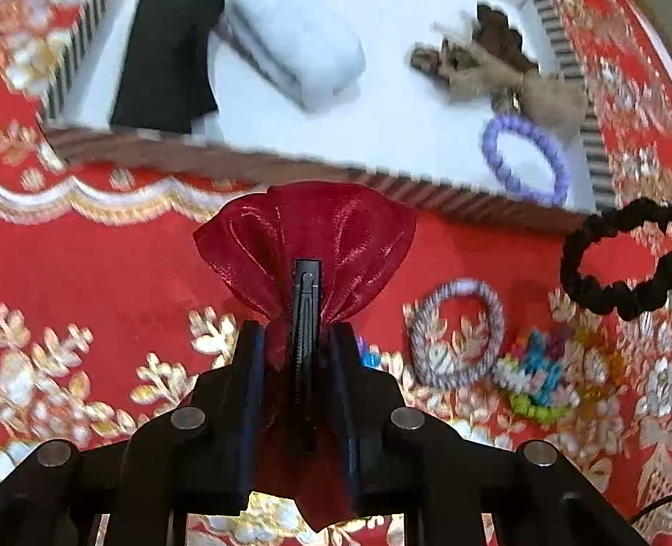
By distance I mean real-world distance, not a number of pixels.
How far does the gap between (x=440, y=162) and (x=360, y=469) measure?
20.7 centimetres

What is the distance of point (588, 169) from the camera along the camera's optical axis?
0.260 m

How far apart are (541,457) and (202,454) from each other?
0.201 feet

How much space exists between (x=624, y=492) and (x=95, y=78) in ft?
1.438

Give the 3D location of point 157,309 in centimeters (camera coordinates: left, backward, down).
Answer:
(8.1, -18.7, 1.8)

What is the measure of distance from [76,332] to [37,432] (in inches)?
2.07

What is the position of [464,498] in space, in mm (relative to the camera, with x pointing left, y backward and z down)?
(-22, -63, 37)

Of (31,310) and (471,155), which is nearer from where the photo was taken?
(31,310)

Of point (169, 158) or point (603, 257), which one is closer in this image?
point (169, 158)

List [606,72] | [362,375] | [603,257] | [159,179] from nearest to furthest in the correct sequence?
[362,375]
[159,179]
[603,257]
[606,72]

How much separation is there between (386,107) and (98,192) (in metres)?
0.169

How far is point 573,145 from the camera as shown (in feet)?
0.900

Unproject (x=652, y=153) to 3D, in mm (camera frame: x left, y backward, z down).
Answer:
(-317, -338, -107)

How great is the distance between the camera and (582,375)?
0.808ft

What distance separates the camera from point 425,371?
0.215 meters

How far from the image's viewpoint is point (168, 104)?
17.7cm

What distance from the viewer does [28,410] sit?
15.8cm

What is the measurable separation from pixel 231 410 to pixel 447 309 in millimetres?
165

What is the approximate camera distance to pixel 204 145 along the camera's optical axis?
0.174m

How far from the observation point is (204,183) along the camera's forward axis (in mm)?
207

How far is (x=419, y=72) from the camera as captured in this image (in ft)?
0.858

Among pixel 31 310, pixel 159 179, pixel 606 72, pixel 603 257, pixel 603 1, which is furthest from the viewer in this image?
pixel 603 1

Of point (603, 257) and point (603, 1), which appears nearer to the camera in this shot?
point (603, 257)
